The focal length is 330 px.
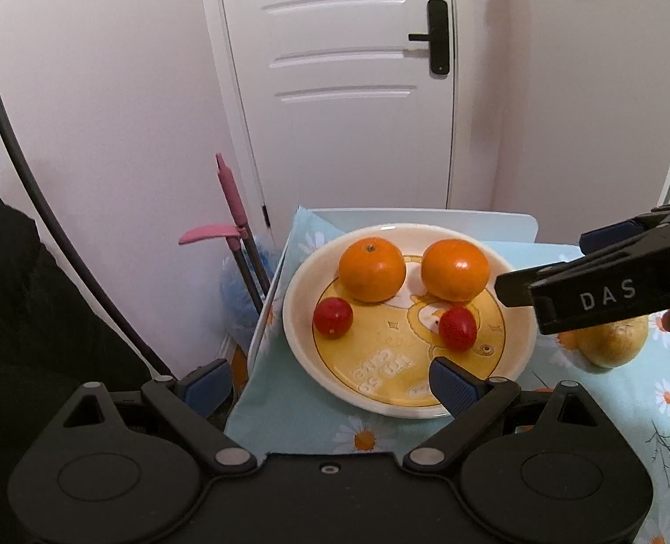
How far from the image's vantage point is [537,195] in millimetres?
817

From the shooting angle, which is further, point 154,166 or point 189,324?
point 189,324

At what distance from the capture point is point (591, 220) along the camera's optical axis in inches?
21.72

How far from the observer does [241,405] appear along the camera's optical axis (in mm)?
202

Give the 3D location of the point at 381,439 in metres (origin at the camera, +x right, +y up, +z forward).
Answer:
(0.032, -0.113, 0.200)

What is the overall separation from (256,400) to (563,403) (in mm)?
192

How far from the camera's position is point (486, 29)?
789 mm

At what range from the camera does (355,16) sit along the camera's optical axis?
836 mm

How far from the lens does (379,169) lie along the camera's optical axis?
1.212 metres

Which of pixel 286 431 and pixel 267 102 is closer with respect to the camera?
pixel 286 431

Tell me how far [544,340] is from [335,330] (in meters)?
0.185

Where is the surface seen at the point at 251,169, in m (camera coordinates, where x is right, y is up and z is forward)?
(-0.331, 0.414, 1.248)

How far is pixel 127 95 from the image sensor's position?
57.8 centimetres

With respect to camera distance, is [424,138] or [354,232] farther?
[424,138]

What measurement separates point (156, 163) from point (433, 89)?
903 millimetres

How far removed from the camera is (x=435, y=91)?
3.207 feet

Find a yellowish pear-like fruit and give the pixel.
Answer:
[617, 346]

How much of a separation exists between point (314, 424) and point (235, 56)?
119.2 centimetres
